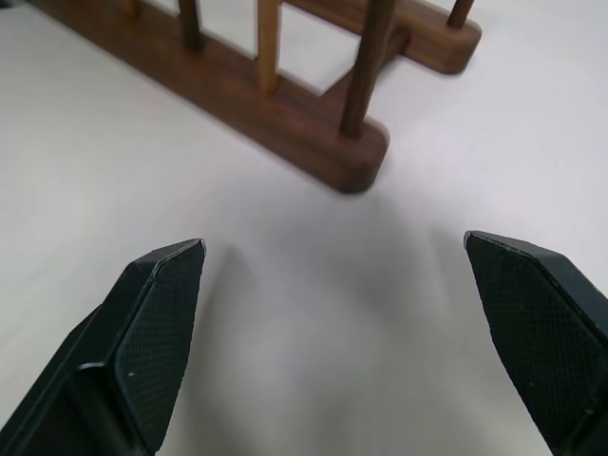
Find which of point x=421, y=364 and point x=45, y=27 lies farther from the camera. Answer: point x=45, y=27
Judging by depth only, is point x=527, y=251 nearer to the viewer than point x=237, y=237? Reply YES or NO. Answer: YES
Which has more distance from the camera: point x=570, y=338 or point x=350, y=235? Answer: point x=350, y=235
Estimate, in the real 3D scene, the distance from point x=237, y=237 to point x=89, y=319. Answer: around 6.9 cm
